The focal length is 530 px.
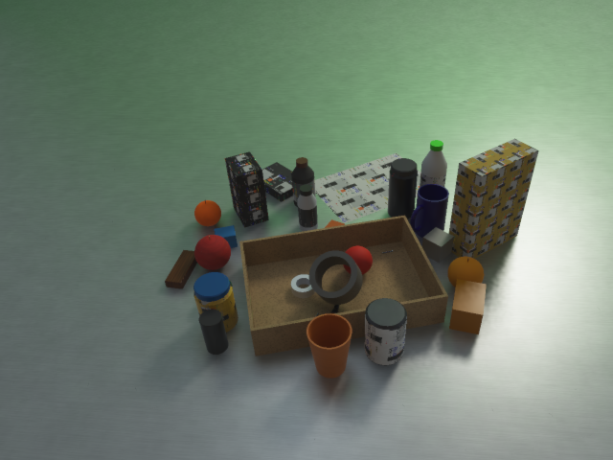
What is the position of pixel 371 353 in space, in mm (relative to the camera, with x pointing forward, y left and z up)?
(979, -119, -227)

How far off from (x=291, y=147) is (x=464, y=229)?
664 millimetres

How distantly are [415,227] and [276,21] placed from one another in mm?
1667

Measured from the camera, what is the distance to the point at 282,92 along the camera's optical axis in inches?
75.98

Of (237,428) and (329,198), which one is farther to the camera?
(329,198)

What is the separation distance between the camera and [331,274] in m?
1.179

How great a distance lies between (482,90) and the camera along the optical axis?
184.7cm

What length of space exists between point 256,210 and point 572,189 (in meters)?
0.818

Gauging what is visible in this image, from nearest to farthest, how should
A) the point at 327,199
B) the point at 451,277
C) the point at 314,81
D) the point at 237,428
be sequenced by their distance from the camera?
the point at 237,428, the point at 451,277, the point at 327,199, the point at 314,81

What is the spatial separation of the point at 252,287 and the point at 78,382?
0.387 meters

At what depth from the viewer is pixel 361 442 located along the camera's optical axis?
0.874 meters

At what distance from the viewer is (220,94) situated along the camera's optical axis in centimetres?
194.8

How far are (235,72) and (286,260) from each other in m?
1.141

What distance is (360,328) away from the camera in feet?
3.361

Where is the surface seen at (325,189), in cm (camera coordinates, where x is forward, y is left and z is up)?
(144.0, -5.1, 11.1)

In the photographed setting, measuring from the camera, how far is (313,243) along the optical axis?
1208mm

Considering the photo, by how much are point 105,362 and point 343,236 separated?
1.845 ft

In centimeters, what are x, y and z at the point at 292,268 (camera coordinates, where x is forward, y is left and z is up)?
(120.1, 3.1, -8.8)

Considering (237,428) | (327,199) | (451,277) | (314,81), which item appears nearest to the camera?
(237,428)

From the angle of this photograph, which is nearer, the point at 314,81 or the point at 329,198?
the point at 329,198

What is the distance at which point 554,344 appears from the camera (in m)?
1.002

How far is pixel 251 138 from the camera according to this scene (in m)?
1.681
